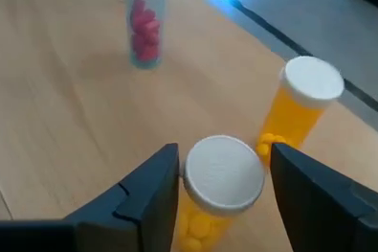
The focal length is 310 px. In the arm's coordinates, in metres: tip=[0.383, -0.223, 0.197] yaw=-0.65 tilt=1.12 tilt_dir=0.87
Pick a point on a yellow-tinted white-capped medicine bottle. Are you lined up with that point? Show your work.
Yellow-tinted white-capped medicine bottle: at (217, 192)
Going straight down, the gripper lands at: (230, 155)
Gap right in the image ≈ -0.006 m
Gap up in the image ≈ -0.017 m
Image right, in the arm's axes = (cos(yaw), sin(yaw)) = (cos(-0.65), sin(-0.65)) = (0.796, -0.605)
Image up, in the arm's axes = (-sin(yaw), cos(yaw)) = (0.605, 0.796)
Move = gap right × image right + gap up × image up = -0.006 × (0.796, -0.605) + (-0.017) × (0.605, 0.796) = (-0.015, -0.010) m
New position = tip + move = (0.383, -0.223) + (-0.015, -0.010) = (0.368, -0.233) m
Distance to move = √((-0.015)² + (-0.010)²) = 0.018 m
Lined up (within 0.02 m)? 0.018 < 0.02, so yes
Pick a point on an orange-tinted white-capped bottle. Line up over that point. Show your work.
Orange-tinted white-capped bottle: at (300, 111)
Going straight down, the gripper lands at: (230, 155)
Gap right in the image ≈ 0.033 m
Gap up in the image ≈ 0.029 m
Image right, in the arm's axes = (cos(yaw), sin(yaw)) = (cos(-0.65), sin(-0.65)) = (0.796, -0.605)
Image up, in the arm's axes = (-sin(yaw), cos(yaw)) = (0.605, 0.796)
Move = gap right × image right + gap up × image up = 0.033 × (0.796, -0.605) + 0.029 × (0.605, 0.796) = (0.044, 0.003) m
New position = tip + move = (0.383, -0.223) + (0.044, 0.003) = (0.427, -0.220) m
Distance to move = √(0.044² + 0.003²) = 0.044 m
Lined up already (within 0.02 m)? 0.044 ≥ 0.02, so no
